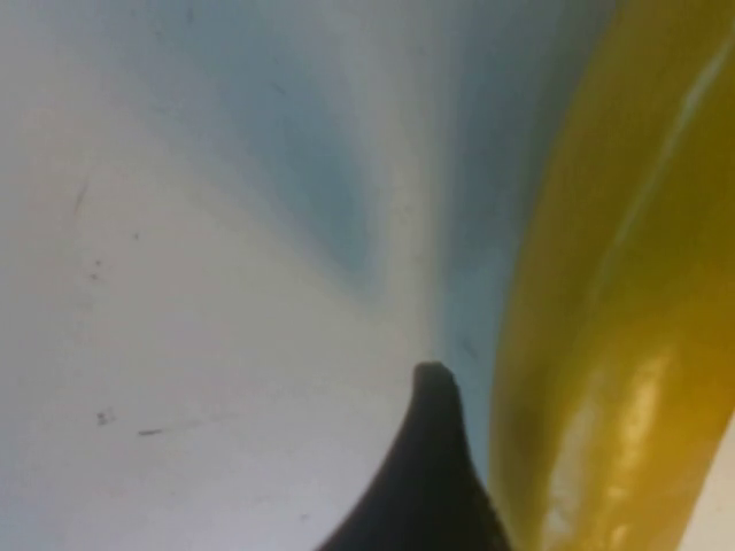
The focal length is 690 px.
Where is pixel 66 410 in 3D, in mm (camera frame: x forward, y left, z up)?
(165, 69, -30)

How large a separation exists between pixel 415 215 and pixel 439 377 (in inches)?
1.53

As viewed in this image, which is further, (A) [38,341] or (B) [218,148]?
(A) [38,341]

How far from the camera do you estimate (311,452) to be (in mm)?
162

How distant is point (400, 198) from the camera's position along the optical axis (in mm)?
135

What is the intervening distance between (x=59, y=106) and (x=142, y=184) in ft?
0.070

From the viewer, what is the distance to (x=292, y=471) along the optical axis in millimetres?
164

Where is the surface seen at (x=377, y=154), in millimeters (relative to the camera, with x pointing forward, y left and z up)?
(132, -4, 25)

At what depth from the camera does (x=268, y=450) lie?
163mm

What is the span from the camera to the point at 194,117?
0.134 metres

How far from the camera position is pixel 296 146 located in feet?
0.440

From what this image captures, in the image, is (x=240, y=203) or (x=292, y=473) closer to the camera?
(x=240, y=203)

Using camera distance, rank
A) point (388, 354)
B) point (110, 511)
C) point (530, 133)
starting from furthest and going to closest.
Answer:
point (110, 511) > point (388, 354) > point (530, 133)

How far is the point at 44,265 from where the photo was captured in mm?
150

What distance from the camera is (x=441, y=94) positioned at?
0.416 feet

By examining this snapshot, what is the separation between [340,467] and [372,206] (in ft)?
0.212

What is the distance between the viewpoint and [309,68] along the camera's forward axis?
12.8 centimetres

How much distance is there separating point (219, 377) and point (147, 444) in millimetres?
27

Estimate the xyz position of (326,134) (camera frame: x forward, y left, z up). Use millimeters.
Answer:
(132, 6, 28)

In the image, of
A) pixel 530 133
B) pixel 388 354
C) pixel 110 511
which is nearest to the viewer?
pixel 530 133

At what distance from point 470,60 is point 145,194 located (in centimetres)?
6.9
